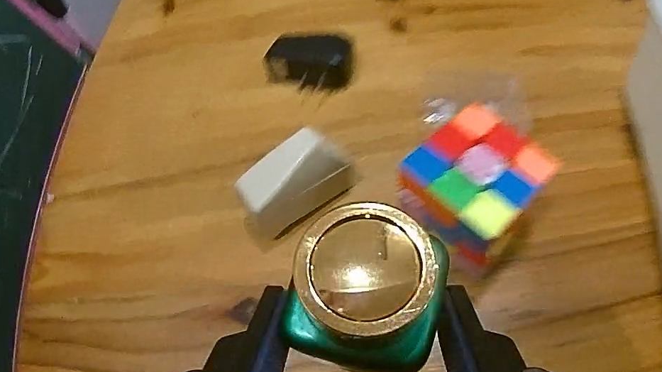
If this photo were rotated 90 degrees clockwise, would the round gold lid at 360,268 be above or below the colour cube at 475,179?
Above.
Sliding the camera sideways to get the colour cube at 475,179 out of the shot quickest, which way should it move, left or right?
Left.
